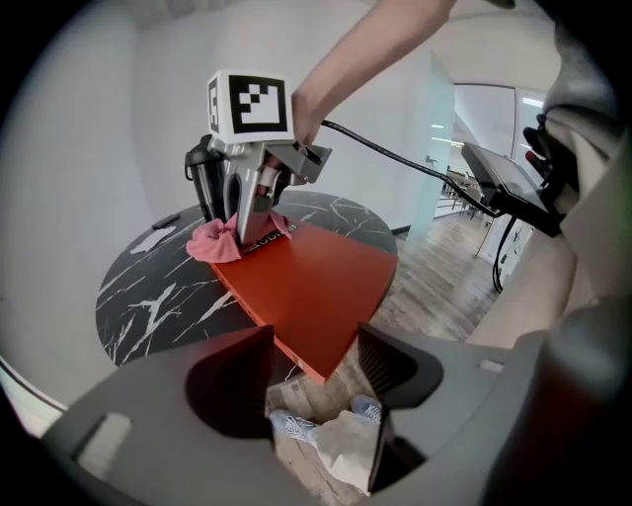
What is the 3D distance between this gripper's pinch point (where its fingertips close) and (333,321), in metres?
0.005

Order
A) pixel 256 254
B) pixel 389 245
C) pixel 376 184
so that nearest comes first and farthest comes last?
pixel 256 254 → pixel 389 245 → pixel 376 184

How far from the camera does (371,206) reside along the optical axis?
4.431ft

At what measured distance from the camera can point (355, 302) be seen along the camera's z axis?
12.6cm

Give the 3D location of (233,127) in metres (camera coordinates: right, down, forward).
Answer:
(-0.064, -0.097, 0.086)

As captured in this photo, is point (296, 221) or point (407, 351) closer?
point (407, 351)

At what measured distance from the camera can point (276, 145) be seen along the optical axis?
0.388 ft

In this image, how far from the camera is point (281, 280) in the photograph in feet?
0.492

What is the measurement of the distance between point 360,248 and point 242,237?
155 mm

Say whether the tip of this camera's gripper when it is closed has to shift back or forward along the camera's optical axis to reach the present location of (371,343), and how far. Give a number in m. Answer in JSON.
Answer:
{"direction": "back", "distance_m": 0.036}

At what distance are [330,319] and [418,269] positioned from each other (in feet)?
4.846

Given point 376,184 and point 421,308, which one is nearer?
point 421,308

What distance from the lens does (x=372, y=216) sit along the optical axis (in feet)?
1.307

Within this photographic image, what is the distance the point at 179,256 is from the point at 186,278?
0.291ft

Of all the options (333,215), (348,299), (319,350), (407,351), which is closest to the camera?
(407,351)

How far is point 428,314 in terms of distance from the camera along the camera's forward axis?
853mm

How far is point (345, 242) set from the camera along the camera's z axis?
0.213m

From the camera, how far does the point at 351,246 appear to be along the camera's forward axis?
8.01 inches

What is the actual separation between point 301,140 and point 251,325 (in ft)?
0.675

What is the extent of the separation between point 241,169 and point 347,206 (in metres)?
0.387

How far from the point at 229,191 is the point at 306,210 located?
0.891 ft

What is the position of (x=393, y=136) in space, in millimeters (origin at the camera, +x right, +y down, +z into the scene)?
(678, -1028, 1038)

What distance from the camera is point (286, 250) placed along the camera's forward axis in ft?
0.642

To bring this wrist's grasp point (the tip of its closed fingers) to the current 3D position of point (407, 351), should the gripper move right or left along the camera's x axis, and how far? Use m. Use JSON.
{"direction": "right", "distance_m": 0.030}

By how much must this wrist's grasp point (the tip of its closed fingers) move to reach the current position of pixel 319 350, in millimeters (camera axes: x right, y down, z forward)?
(-6, 14, -18)

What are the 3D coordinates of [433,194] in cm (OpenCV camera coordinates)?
(135.0, -68.2, 141.3)

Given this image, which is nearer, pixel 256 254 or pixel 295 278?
pixel 295 278
